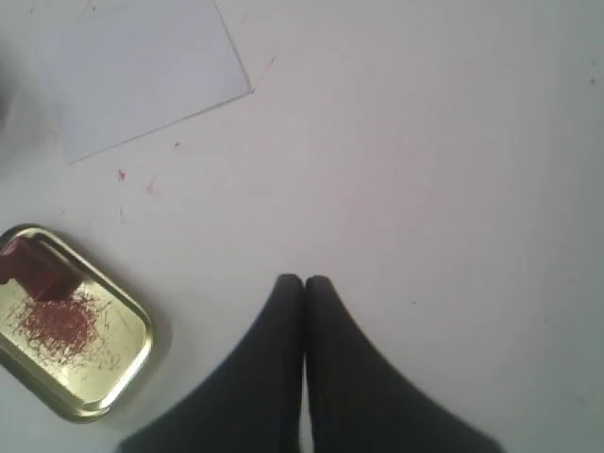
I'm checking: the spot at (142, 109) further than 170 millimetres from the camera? Yes.
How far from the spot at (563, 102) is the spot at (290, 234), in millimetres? 215
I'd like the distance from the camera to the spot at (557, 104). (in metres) 0.332
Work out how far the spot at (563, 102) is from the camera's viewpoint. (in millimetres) 332
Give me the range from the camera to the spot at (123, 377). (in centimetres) 30.4
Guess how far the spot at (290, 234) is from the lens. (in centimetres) 32.4
